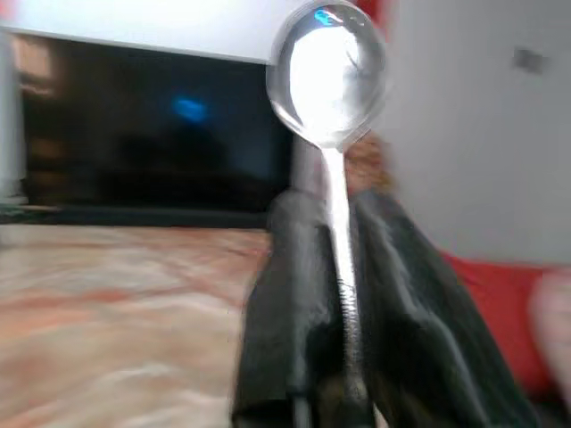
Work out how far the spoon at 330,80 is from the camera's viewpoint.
Approx. 120 mm.
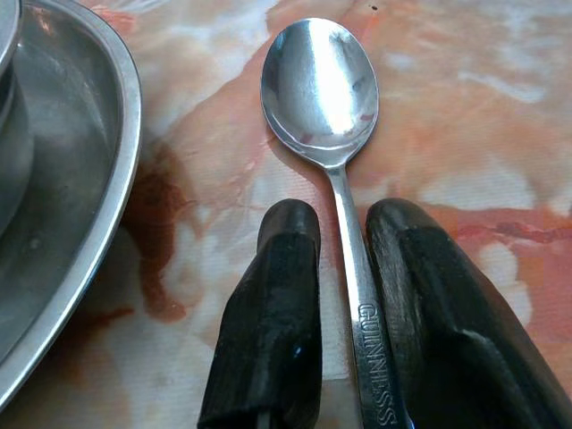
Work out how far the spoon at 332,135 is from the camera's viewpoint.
Approx. 113 mm.
